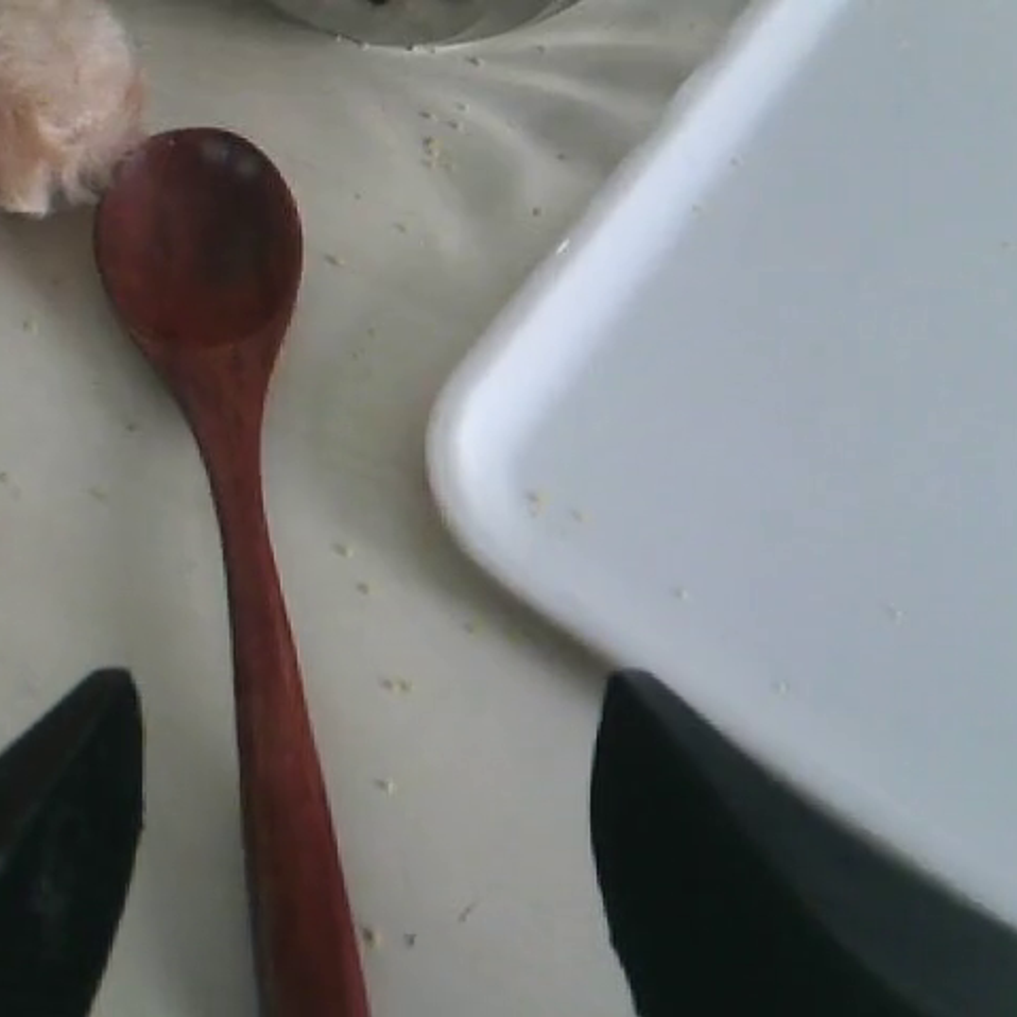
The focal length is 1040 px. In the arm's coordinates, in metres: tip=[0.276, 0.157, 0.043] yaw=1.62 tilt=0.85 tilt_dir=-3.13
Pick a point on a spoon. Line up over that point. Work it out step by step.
Spoon: at (198, 217)
Spot straight below the gripper: (348, 831)
Offset right in the image ≈ -0.034 m
Offset up in the image ≈ 0.116 m
Image right, in the arm's axes = (cos(yaw), sin(yaw)) = (cos(1.62), sin(1.62)) = (-0.049, 0.999)
Image up, in the arm's axes = (-sin(yaw), cos(yaw)) = (-0.999, -0.049)
Move = offset right · image right + offset up · image up = -0.034 · (-0.049, 0.999) + 0.116 · (-0.999, -0.049) = (-0.114, -0.040) m
Goal = tip + move = (0.276, 0.157) + (-0.114, -0.040) = (0.162, 0.117) m
Length of the move = √((-0.114)² + (-0.040)²) = 0.121 m
Lined up before moving (within 0.02 m)? 0.121 ≥ 0.02, so no
